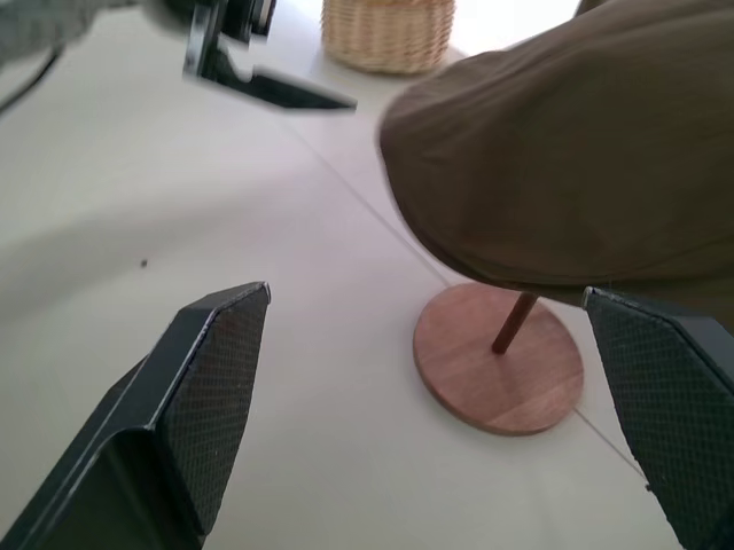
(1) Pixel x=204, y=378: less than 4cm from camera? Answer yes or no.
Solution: No
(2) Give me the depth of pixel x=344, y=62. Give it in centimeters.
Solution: The camera sees pixel x=344, y=62 at a depth of 66.5cm.
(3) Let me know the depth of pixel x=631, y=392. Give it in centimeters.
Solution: Pixel x=631, y=392 lies at roughly 8.5cm from the camera.
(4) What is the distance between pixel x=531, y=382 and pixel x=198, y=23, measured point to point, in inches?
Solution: A string stretched from pixel x=531, y=382 to pixel x=198, y=23 would measure 13.0in.
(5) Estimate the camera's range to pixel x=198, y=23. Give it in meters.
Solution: Pixel x=198, y=23 sits 0.256m from the camera.
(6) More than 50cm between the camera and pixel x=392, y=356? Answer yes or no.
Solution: No
